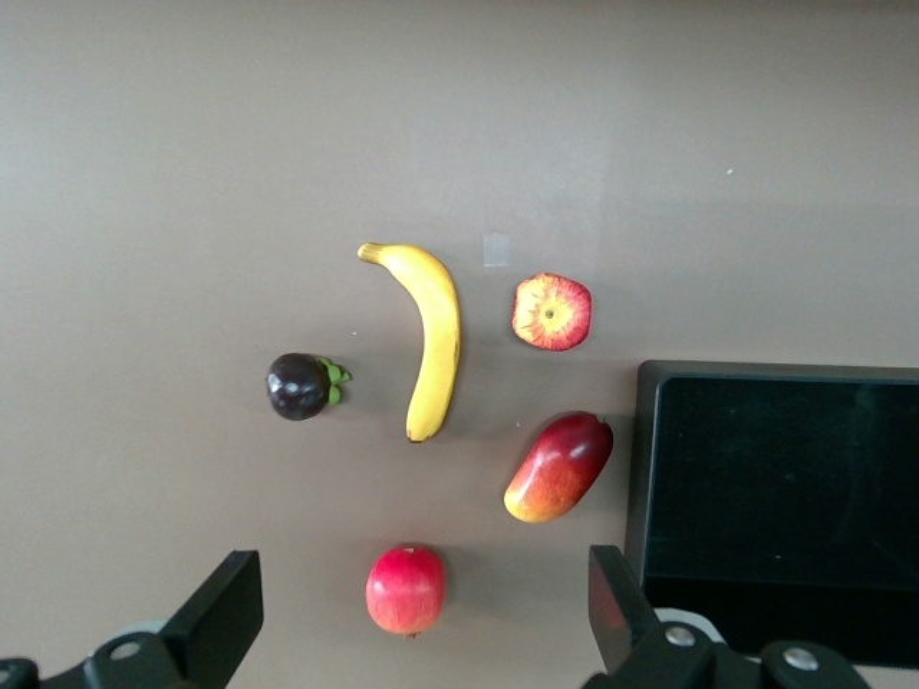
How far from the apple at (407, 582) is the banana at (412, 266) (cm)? 29
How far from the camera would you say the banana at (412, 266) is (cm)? 49
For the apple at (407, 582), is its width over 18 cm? Nope
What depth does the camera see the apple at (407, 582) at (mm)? 513
